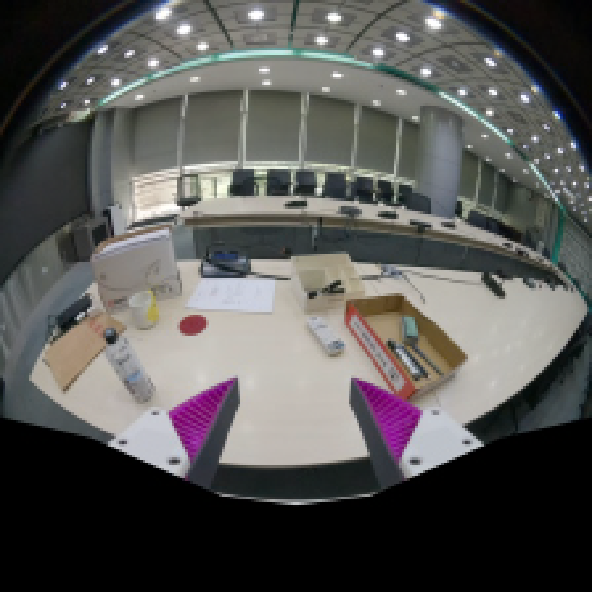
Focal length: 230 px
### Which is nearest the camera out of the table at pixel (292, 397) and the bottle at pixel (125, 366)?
bottle

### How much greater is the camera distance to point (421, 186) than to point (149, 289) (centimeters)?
304.5

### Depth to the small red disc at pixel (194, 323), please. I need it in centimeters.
64.3

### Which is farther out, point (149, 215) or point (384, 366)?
point (149, 215)

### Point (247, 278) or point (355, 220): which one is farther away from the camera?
point (355, 220)

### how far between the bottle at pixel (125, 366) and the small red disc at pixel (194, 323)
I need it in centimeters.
31.4

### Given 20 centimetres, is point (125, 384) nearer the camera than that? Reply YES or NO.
NO

